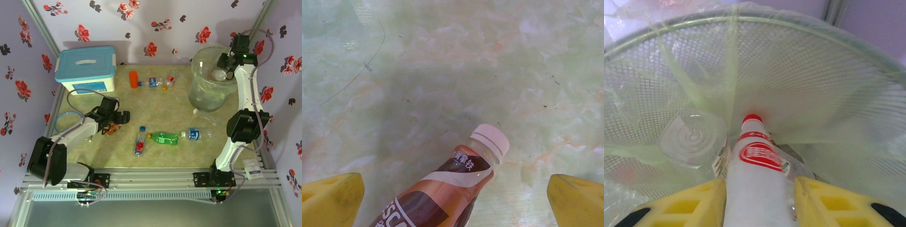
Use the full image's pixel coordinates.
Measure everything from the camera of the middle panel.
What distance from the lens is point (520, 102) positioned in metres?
0.187

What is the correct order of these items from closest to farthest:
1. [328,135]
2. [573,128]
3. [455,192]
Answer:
[455,192] < [328,135] < [573,128]

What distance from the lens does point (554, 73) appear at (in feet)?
0.644

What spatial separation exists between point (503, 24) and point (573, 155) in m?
0.154

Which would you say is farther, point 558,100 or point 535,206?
point 558,100

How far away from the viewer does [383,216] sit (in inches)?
4.68

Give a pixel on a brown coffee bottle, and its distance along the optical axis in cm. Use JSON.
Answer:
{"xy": [443, 189], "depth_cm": 12.4}

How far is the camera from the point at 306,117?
0.163 meters

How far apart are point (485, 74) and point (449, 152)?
8.5 centimetres

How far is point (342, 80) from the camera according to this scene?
17.2 cm

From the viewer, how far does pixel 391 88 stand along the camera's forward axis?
175 millimetres

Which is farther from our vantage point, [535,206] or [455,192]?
[535,206]

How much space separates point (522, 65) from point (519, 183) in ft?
0.388

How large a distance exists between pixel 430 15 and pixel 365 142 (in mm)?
141

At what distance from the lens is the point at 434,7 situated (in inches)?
7.66

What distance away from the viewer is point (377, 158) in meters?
0.164

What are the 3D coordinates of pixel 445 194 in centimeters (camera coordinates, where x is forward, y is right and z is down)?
(12.2, -0.5, 5.4)

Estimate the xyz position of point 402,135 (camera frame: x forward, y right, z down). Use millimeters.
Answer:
(169, -46, 21)
